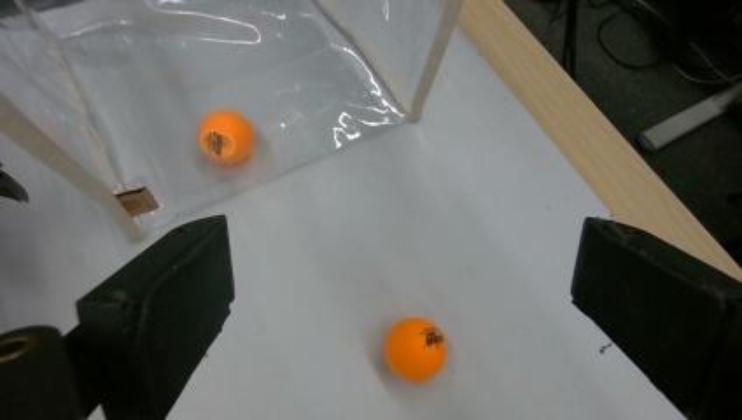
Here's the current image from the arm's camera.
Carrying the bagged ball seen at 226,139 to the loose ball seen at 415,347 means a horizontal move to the right in the frame.
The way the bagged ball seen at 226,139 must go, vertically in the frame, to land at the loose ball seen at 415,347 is down.
